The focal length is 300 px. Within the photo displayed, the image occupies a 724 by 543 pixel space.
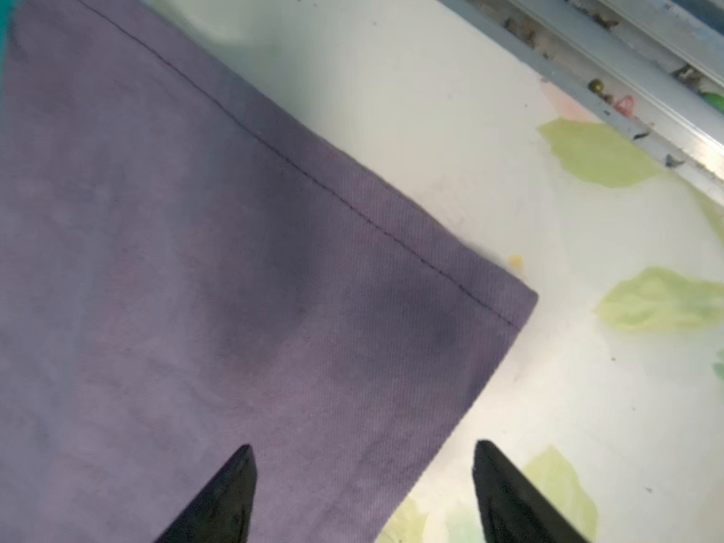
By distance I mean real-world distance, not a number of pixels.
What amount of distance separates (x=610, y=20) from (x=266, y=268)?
0.200 m

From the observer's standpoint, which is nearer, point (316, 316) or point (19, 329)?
point (316, 316)

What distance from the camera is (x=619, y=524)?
4.72 inches

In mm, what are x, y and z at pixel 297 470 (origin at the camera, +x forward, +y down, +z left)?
(139, 86, 30)

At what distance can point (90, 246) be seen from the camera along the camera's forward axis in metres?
0.148

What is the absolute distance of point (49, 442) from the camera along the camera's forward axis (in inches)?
6.34

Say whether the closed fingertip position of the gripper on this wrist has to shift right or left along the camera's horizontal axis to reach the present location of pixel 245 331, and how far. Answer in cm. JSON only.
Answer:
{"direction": "left", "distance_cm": 5.2}

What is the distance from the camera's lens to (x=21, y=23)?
0.476 ft

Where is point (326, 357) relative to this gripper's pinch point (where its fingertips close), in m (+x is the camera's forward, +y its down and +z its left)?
(0.040, -0.017, 0.015)

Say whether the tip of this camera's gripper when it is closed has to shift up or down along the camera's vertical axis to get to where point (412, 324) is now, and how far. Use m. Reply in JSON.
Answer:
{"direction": "up", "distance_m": 0.032}

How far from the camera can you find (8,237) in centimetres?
15.7

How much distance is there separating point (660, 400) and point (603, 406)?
0.062ft

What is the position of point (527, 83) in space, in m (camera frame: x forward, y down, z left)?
(0.116, -0.065, -0.061)

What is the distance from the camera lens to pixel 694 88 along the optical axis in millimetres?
150

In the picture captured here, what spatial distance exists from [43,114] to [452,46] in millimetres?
194

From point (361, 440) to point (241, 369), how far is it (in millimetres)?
62

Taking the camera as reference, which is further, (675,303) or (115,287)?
(115,287)

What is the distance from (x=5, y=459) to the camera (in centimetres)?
16.8

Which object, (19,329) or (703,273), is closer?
(703,273)

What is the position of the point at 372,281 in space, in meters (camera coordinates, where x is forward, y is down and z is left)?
(0.129, 0.004, -0.004)

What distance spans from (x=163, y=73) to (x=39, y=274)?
11.7cm

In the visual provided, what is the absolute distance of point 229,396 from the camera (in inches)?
5.59

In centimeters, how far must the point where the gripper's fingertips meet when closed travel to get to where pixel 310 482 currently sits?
6.3

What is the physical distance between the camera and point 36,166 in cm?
15.1

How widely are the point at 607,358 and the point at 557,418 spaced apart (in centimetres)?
2.9
